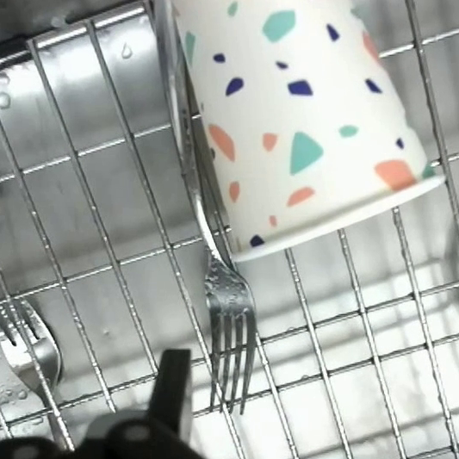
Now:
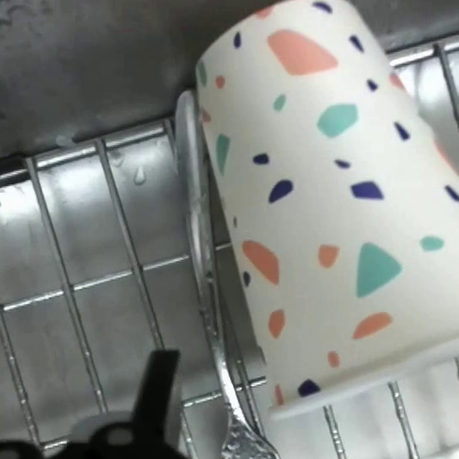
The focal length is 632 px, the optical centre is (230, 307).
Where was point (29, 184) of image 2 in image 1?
[32, 63]
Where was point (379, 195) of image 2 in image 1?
[309, 91]
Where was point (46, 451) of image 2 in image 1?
[68, 283]
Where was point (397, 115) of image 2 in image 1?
[330, 17]
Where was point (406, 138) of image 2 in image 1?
[336, 38]
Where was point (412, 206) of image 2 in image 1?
[336, 100]
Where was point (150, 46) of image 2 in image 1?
out of view
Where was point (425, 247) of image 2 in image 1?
[343, 134]
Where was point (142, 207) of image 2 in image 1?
[130, 80]
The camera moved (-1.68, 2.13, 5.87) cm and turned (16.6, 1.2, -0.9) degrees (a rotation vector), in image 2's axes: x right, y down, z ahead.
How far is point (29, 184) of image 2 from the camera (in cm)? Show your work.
In image 1: (32, 63)
Lens distortion: small
Without the rotation = (32, 63) rotated by (-16.6, -1.2, 0.9) degrees = (33, 253)
Parallax in y = 253 - 184 = 69 px
Pixels from centre = 253 - 307 = -54 px
Depth = (focal length × move down - pixels from centre × move ahead) / parallax = (632 × 2.13 - (-54) × 5.87) / 69 = (1346.16 - (-316.98)) / 69 = 1663.14 / 69 = 24.1 cm
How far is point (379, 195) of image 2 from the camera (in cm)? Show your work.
In image 1: (309, 91)
Lens distortion: small
Without the rotation = (309, 91) rotated by (-16.6, -1.2, 0.9) degrees = (294, 283)
Parallax in y = 283 - 195 = 88 px
Pixels from centre = 283 - 307 = -24 px
Depth = (focal length × move down - pixels from centre × move ahead) / parallax = (632 × 2.13 - (-24) × 5.87) / 88 = (1346.16 - (-140.88)) / 88 = 1487.04 / 88 = 16.9 cm
